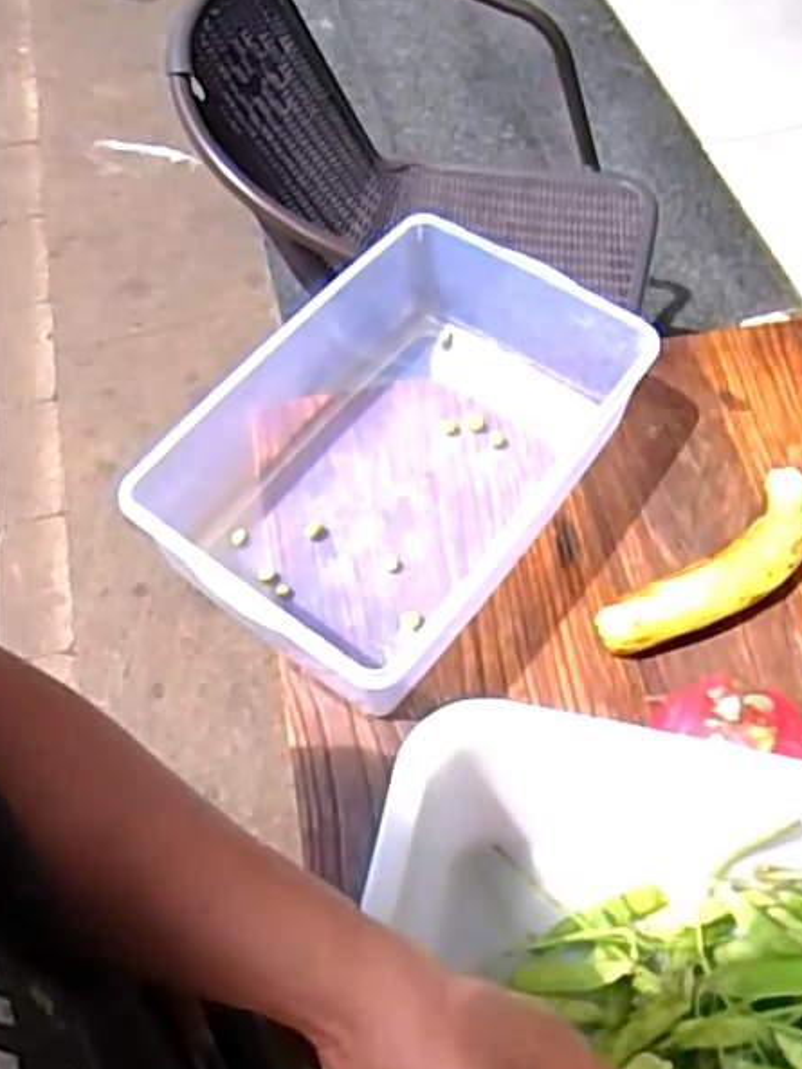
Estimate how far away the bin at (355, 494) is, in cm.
69.7
